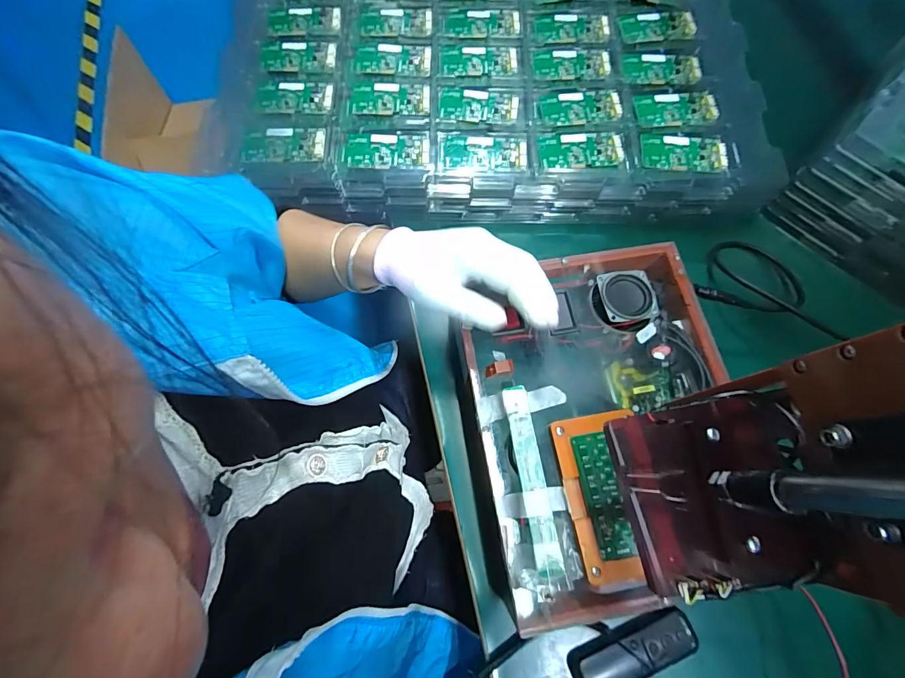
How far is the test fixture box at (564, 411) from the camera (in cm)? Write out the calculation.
Edge pixels: (592, 253), (592, 625)
Actual size: about 35.7 cm
Size in pixels = 625 - 253 = 372 px
Focal length: about 390 px
Distance = focal length * actual size / size in pixels = 390 * 35.7 / 372 = 37.4 cm
